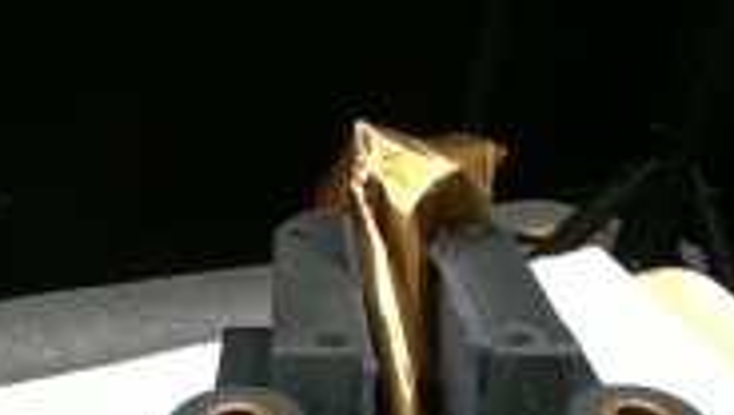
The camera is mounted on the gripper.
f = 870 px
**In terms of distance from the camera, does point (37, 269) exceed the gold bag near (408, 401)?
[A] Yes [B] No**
[A] Yes

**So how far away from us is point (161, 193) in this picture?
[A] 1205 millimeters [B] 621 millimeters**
[A] 1205 millimeters

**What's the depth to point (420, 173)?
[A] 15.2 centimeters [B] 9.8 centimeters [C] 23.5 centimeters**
[B] 9.8 centimeters

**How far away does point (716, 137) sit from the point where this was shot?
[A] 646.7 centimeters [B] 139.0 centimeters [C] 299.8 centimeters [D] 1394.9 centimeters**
[B] 139.0 centimeters

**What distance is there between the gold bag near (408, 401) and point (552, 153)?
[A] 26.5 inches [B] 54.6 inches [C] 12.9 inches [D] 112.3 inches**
[B] 54.6 inches

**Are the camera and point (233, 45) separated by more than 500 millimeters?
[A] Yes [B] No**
[A] Yes

